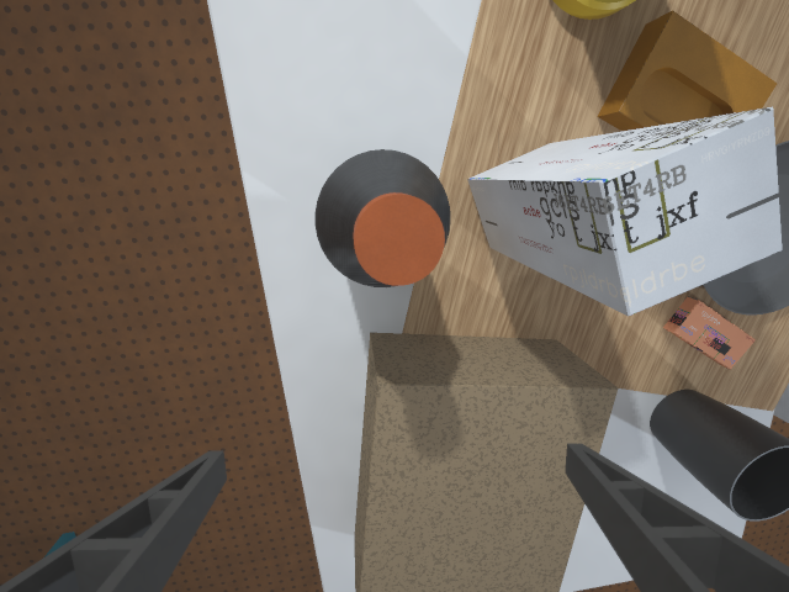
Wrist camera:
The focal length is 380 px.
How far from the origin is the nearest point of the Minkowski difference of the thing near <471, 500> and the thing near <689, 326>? 10.7 cm.
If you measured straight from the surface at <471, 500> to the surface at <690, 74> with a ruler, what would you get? 34.9 cm.
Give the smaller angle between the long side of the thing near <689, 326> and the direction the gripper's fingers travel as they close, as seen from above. 32 degrees.
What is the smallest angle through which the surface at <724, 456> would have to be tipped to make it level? 89 degrees.
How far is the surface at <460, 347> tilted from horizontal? 90 degrees.
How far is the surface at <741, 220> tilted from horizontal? 0 degrees.
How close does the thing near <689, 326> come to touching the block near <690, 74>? 11.1 cm.
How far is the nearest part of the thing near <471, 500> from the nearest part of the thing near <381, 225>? 7.7 cm.
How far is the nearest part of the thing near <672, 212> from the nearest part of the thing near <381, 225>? 4.8 cm.
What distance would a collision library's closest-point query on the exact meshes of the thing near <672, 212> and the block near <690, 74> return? 4.2 cm.
